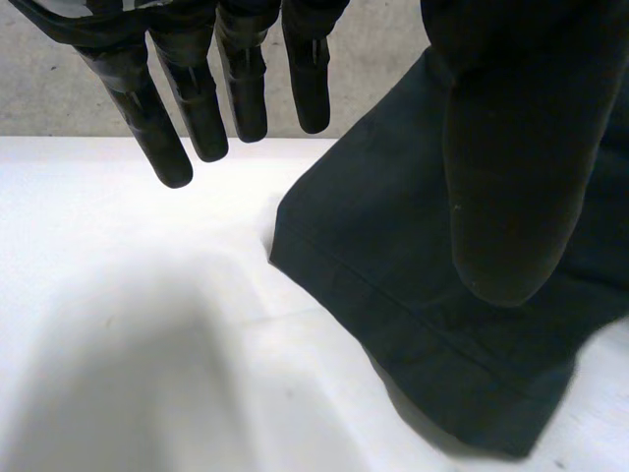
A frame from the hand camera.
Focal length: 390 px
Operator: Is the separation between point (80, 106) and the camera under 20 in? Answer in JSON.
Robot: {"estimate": false}
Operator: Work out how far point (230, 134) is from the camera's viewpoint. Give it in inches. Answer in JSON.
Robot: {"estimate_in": 28}
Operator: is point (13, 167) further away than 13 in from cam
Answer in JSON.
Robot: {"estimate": true}
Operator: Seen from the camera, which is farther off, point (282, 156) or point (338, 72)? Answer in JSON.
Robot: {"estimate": "point (338, 72)"}
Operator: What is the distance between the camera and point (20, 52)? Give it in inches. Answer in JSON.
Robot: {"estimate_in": 21}
